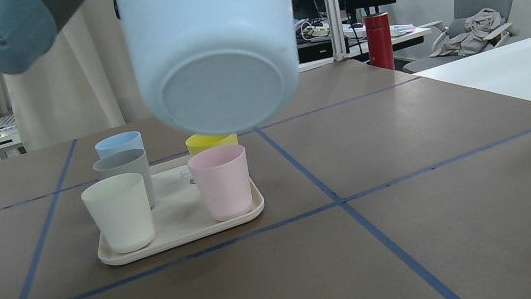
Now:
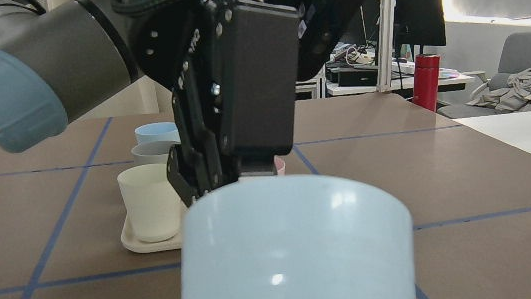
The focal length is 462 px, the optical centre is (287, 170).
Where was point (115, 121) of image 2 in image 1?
[80, 143]
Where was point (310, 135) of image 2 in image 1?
[275, 117]
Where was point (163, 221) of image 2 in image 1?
[137, 229]
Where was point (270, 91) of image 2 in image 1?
moved
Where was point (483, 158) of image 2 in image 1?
[443, 105]
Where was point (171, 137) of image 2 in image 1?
[133, 145]
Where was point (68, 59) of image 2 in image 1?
moved
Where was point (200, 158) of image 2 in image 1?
moved
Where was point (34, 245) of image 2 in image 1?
[15, 279]
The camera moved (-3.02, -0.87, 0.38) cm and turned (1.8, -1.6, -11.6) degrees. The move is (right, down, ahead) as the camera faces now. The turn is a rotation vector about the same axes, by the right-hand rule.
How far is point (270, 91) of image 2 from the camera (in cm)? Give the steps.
Match in image 1: it moved, so can't triangulate
Depth by eye ≈ 17.9 cm
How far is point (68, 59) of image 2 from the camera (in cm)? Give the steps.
Match in image 1: it moved, so can't triangulate
Depth by eye ≈ 30.1 cm
